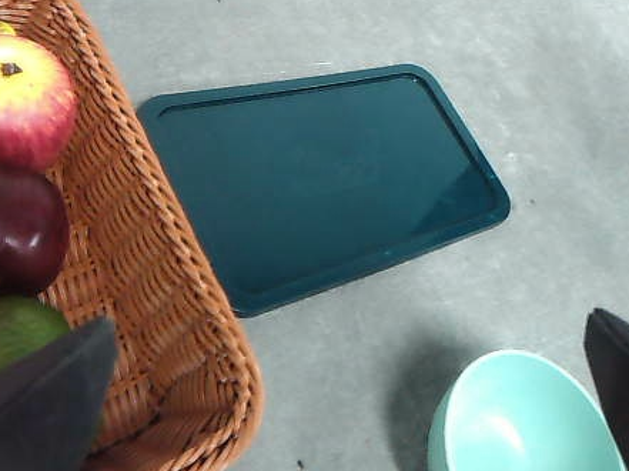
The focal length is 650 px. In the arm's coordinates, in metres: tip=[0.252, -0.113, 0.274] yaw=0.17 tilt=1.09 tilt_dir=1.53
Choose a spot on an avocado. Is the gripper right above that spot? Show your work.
Avocado: pixel (7, 334)
Going straight down, the gripper lands: below the image
Error right in the image: about -0.086 m
Error up in the image: about 0.067 m
Image right, in the arm's axes = (cos(yaw), sin(yaw)) = (cos(0.17), sin(0.17)) = (0.986, 0.169)
Image up, in the arm's axes = (-sin(yaw), cos(yaw)) = (-0.169, 0.986)
Move = error right * image right + error up * image up = -0.086 * (0.986, 0.169) + 0.067 * (-0.169, 0.986) = (-0.096, 0.052) m
Target = tip + move = (0.252, -0.113) + (-0.096, 0.052) = (0.156, -0.061) m
Distance to move = sqrt((-0.096)^2 + 0.052^2) = 0.109 m
Lined up (within 0.02 m)? 0.109 >= 0.02, so no
